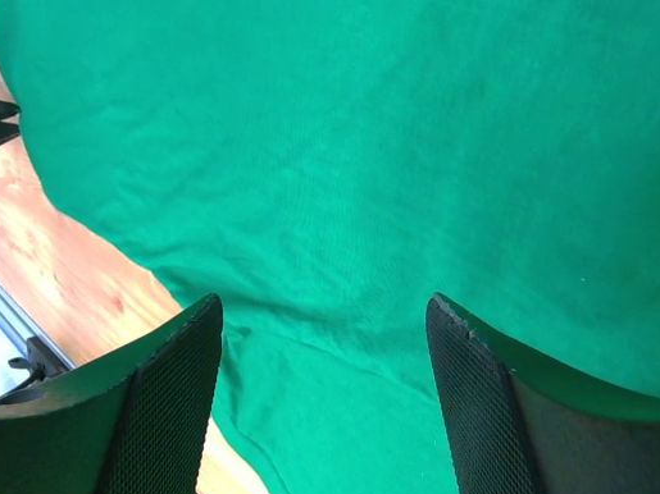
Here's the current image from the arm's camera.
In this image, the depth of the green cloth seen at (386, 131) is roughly 8.0 in.
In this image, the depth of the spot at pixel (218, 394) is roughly 12.5 in.
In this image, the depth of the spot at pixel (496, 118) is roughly 6.8 in.
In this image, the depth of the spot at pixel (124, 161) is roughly 13.8 in.
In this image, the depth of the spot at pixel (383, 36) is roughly 7.7 in.
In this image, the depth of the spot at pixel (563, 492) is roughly 2.6 in.
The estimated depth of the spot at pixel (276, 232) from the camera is 10.2 in.
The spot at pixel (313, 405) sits 10.5 in from the camera.
